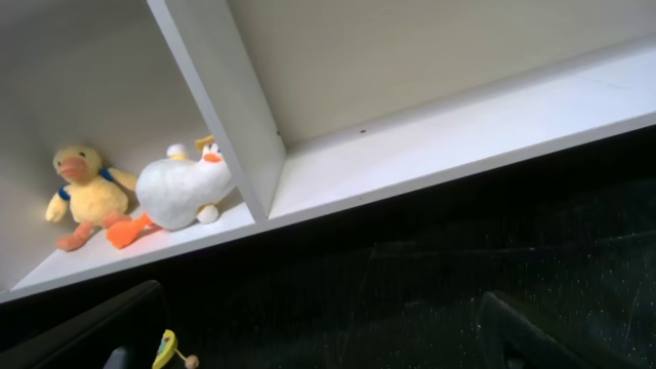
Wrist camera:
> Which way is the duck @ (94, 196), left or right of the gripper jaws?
left
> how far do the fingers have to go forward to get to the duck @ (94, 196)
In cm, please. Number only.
25.1
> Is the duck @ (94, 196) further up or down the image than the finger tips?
up
